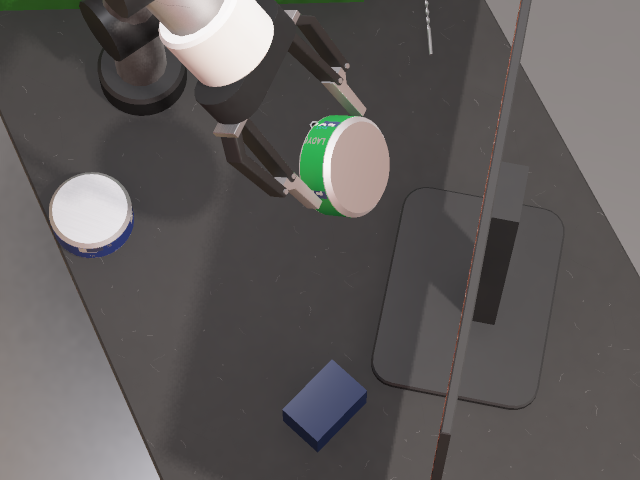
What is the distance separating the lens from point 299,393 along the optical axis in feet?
6.22

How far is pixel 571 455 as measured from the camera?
191.1 centimetres

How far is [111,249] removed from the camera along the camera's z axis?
1.98 m

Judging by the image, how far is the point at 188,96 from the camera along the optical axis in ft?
6.76

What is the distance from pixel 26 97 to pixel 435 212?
454 mm

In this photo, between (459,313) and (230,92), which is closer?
(230,92)

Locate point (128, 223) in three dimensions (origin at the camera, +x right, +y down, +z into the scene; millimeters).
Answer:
(-195, -17, 1972)

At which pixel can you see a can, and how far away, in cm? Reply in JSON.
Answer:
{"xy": [345, 165], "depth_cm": 160.5}

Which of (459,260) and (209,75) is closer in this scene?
(209,75)

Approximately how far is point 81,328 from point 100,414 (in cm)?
13.1

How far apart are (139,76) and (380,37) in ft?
0.88

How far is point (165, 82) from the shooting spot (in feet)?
6.65

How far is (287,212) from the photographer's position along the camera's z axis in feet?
6.59

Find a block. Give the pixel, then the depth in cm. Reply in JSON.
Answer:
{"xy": [324, 405], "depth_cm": 189.0}

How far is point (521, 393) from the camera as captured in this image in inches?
75.78

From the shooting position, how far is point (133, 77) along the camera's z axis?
2.01 meters

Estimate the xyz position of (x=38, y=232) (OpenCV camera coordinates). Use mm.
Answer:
(-406, -11, 2789)

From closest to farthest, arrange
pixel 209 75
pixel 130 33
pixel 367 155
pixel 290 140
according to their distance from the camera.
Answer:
pixel 209 75
pixel 367 155
pixel 130 33
pixel 290 140

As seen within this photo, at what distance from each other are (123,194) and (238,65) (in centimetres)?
52.1
